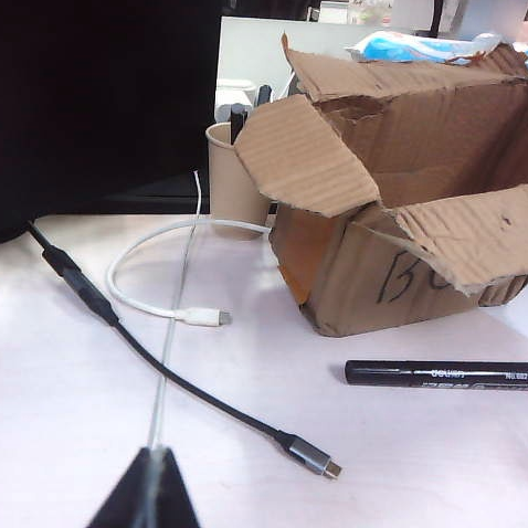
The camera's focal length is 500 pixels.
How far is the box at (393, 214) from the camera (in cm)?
36.7
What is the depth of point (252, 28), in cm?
60.0
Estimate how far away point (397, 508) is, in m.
0.251
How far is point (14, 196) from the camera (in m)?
0.356
